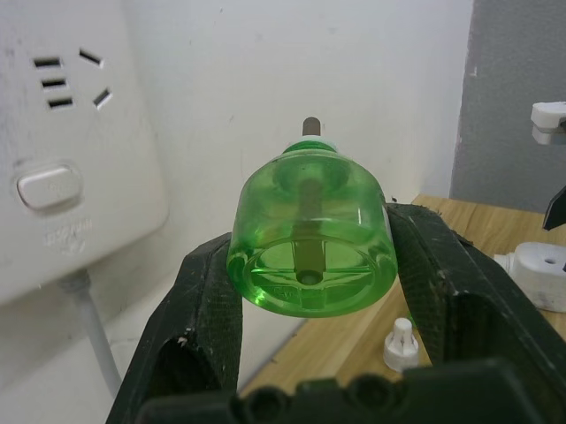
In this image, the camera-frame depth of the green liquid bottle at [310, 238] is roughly 8 centimetres.
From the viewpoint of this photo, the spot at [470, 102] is 68 centimetres away.
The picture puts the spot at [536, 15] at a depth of 58 centimetres.
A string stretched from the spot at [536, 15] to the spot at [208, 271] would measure 75 centimetres.
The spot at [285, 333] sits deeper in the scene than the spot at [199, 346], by 29 centimetres.
